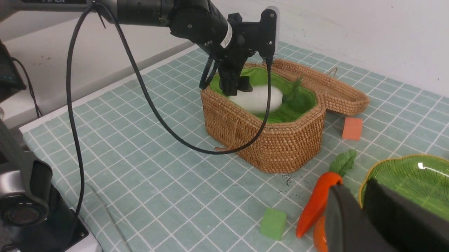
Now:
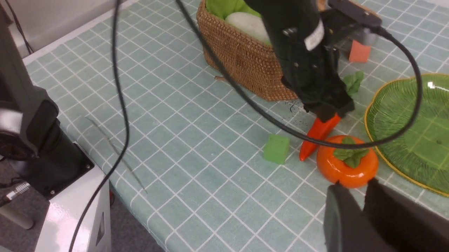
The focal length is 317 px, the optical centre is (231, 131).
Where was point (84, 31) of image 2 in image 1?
[93, 99]
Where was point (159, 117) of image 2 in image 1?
[158, 185]
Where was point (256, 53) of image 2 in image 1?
[255, 128]
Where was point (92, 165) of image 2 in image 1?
[86, 233]
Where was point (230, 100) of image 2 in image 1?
[228, 171]
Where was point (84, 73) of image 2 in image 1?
[88, 138]
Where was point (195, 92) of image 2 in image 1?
[194, 162]
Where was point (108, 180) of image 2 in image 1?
[101, 250]
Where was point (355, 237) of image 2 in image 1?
on the gripper
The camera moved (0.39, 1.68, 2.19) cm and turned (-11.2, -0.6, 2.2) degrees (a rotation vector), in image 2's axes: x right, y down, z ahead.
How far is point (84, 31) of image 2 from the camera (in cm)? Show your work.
Same point in image 1: (93, 99)
Lens distortion: small
With the camera's turn undone = (93, 99) rotated by (11.2, 0.6, -2.2) degrees = (89, 40)
Shift in y = 40 − 31 = 9 px, too small to triangulate
Depth by eye ≈ 87.4 cm
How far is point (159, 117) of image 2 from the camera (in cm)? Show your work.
Same point in image 1: (158, 185)
Lens distortion: small
With the camera's turn undone = (158, 185) rotated by (11.2, 0.6, -2.2) degrees = (163, 125)
Shift in y = 125 − 117 = 8 px, too small to triangulate
Depth by eye ≈ 64.4 cm
